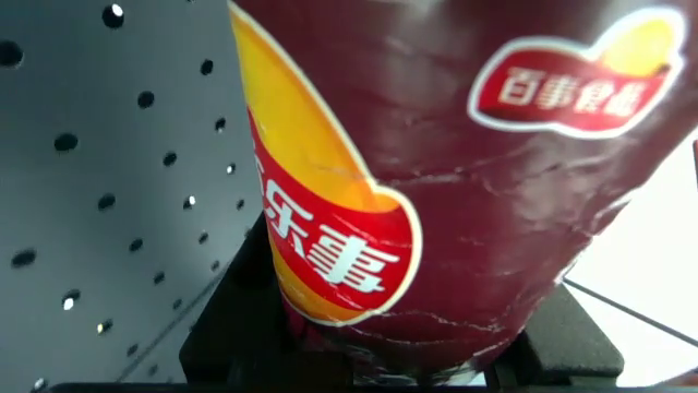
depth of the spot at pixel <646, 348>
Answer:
9.5 inches
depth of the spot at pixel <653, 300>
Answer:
10.5 inches
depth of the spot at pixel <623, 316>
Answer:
10.1 inches
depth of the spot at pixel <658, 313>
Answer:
10.3 inches
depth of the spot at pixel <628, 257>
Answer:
11.6 inches
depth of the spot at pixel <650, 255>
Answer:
11.7 inches
